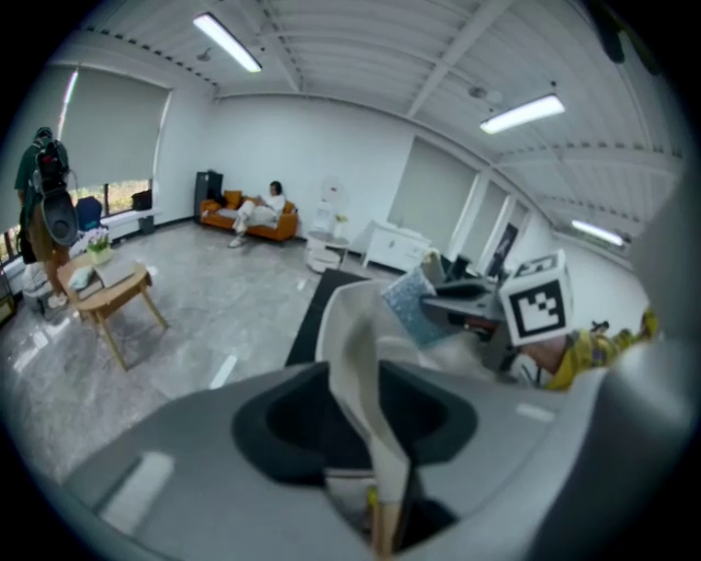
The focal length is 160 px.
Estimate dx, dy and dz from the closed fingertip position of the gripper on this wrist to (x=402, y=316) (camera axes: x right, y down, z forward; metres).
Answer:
(0.080, 0.008, 0.163)

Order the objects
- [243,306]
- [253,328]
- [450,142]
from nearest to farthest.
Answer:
[253,328] < [243,306] < [450,142]

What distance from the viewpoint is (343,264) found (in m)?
2.546

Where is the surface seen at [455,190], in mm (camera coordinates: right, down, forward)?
(1943, -1694, 2570)

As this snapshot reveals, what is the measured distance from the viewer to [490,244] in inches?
111.16

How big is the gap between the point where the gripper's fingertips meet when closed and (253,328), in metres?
1.253

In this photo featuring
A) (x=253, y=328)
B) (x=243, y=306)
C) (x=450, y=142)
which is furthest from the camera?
(x=450, y=142)

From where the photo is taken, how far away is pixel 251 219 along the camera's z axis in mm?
2056

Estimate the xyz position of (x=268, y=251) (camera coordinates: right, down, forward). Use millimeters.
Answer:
(-1189, -415, 2215)

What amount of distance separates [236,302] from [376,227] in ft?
7.130

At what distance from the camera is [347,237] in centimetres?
295.8

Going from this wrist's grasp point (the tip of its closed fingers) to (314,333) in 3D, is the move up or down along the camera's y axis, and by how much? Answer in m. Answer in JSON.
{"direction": "down", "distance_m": 0.041}

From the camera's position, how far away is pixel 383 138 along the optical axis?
7.227 ft

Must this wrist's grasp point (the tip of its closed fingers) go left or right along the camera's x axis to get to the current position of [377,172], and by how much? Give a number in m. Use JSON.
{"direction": "right", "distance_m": 0.425}

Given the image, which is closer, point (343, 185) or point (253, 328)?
point (253, 328)

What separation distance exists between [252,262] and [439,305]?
211.2cm

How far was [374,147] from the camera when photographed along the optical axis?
7.456 feet

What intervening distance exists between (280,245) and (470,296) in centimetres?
267.6

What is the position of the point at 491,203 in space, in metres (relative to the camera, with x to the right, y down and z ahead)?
(2.784, -1.537, 2.525)

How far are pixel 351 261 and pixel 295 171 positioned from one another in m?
1.833

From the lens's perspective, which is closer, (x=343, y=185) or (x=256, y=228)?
(x=256, y=228)

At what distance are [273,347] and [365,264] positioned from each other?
201.7 centimetres

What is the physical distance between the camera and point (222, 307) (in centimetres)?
113.2

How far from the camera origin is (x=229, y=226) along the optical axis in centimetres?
225.8

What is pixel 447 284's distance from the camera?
24.3 cm

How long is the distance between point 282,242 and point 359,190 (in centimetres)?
158.8

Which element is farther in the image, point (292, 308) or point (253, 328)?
point (292, 308)
